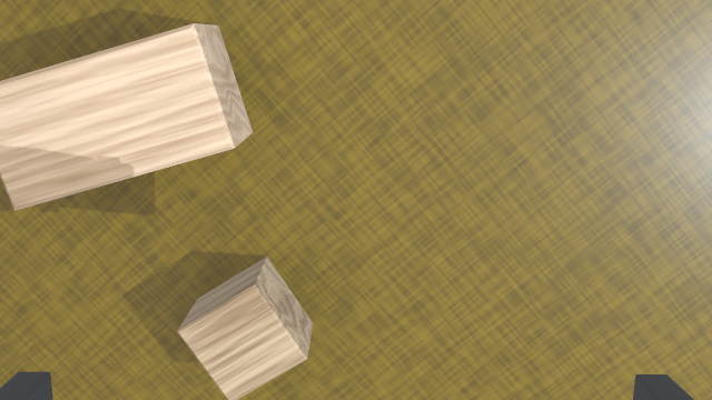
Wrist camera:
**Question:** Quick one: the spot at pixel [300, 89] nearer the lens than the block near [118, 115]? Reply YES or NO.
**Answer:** NO

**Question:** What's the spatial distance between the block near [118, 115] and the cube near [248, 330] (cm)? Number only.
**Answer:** 8.9

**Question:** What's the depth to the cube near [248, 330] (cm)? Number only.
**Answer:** 25.2

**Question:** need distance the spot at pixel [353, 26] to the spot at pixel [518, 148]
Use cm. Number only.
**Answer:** 8.0

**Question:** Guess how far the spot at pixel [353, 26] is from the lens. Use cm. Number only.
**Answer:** 26.1

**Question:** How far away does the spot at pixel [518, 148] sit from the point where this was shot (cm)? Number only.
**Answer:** 27.1

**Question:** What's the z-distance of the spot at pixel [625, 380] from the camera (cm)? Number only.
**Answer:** 29.4

